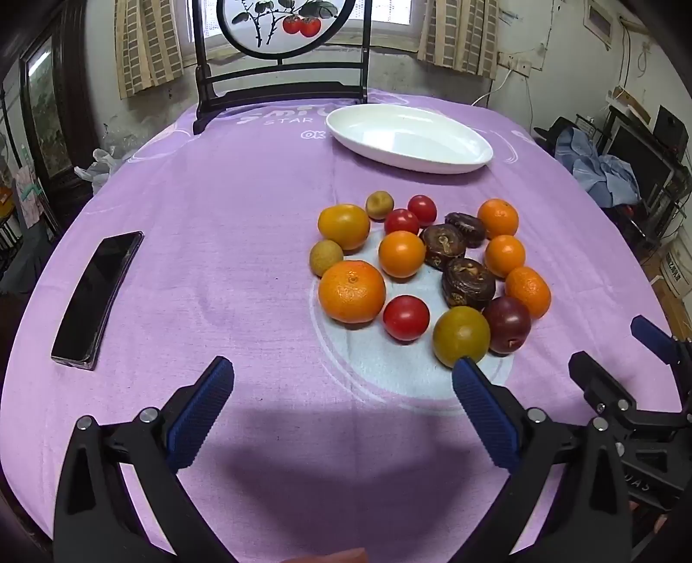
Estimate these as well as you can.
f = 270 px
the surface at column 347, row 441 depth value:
13.1 centimetres
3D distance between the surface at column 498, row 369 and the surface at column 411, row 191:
20.8 centimetres
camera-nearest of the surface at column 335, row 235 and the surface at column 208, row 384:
the surface at column 208, row 384
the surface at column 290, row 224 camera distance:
23.8 centimetres
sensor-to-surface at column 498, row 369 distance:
15.8 centimetres
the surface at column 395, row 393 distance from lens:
14.9 centimetres
